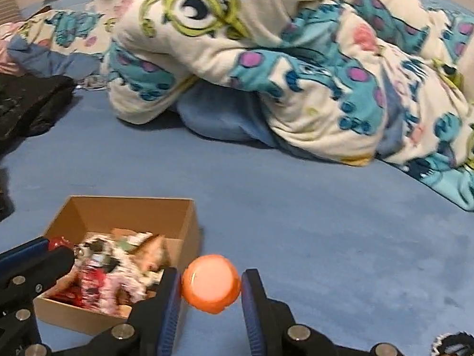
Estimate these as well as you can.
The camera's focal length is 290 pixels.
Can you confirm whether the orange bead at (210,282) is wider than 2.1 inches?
no
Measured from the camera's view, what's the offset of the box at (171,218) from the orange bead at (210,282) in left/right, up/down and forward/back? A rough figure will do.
left: 2 inches; up: 0 inches; forward: 11 inches
